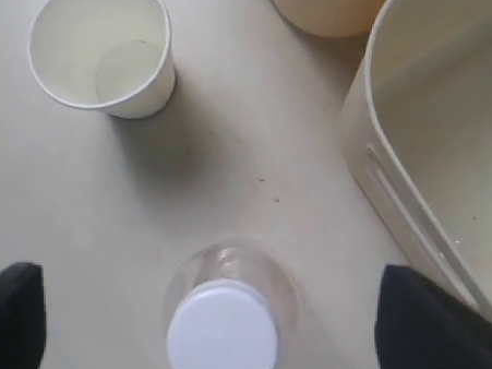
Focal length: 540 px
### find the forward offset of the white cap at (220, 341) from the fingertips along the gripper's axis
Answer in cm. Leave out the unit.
4.9

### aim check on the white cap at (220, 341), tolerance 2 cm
Nope.

